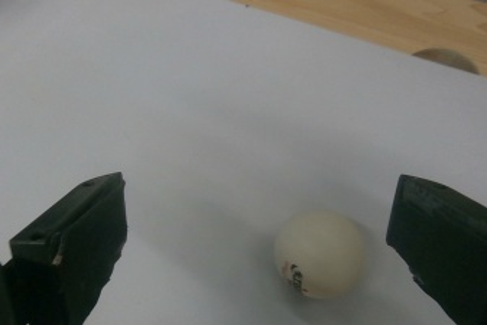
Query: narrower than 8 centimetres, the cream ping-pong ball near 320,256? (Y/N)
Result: Y
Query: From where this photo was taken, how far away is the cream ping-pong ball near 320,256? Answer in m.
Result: Approximately 0.128 metres
